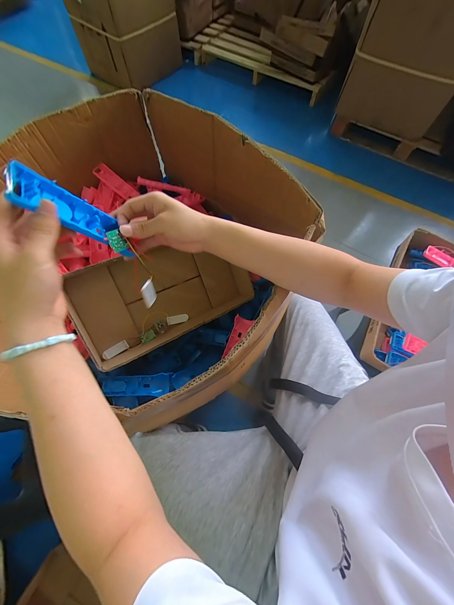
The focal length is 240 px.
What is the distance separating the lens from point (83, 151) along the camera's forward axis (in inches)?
24.80

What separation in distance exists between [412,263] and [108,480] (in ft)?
2.699

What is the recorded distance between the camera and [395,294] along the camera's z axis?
0.284m

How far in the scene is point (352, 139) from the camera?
1588 millimetres

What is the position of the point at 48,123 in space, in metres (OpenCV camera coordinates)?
(-0.402, -0.405, 0.547)

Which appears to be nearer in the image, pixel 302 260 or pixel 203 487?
pixel 302 260

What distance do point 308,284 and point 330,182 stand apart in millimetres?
1610

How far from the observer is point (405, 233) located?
1387 mm

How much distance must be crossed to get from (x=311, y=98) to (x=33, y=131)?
2.082 meters

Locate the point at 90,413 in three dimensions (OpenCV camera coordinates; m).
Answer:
(-0.135, 0.110, 0.240)

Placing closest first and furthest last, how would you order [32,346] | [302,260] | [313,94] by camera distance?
[32,346] < [302,260] < [313,94]

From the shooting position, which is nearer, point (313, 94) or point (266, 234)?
point (266, 234)

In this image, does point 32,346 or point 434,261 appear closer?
point 32,346

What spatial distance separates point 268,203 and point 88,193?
0.500m

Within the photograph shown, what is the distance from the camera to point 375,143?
1583 mm

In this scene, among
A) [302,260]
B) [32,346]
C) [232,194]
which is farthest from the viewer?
[232,194]

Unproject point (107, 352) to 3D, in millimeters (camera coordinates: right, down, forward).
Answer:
(-275, 115, 560)

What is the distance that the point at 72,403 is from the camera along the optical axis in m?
0.232

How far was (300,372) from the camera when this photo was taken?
529mm

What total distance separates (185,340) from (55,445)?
0.447 m

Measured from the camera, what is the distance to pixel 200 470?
1.462 ft

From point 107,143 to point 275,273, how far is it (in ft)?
2.039

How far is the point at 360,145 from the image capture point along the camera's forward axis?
62.59 inches
